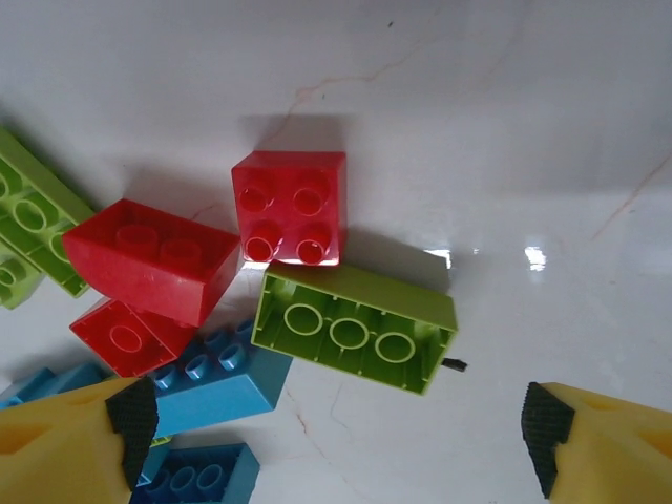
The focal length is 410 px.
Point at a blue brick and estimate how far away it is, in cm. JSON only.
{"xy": [213, 473], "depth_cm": 20.1}
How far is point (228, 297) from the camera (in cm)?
16.6
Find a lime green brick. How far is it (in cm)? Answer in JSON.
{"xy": [19, 277], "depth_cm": 16.1}
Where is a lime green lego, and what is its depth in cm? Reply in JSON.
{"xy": [349, 319], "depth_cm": 13.5}
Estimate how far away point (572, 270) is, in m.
0.137
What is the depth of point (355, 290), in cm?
13.3
